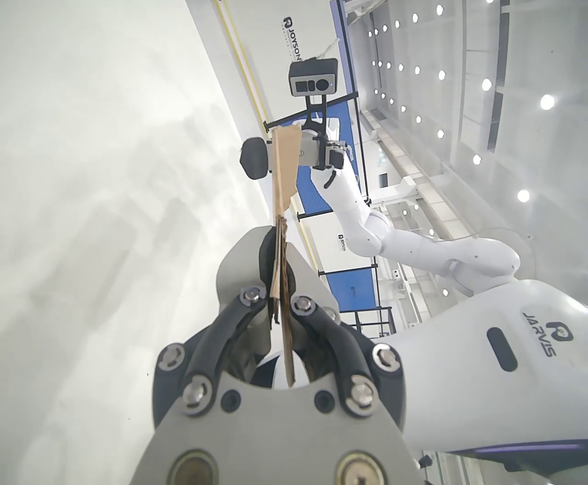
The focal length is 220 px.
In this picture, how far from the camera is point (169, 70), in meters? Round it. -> 0.36 m
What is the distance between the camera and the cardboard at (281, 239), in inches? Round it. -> 5 in
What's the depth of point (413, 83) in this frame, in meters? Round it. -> 5.19 m
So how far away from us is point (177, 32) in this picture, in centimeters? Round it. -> 39 cm
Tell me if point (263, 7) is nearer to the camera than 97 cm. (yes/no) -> no
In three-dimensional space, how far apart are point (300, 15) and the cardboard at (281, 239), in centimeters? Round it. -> 307 cm
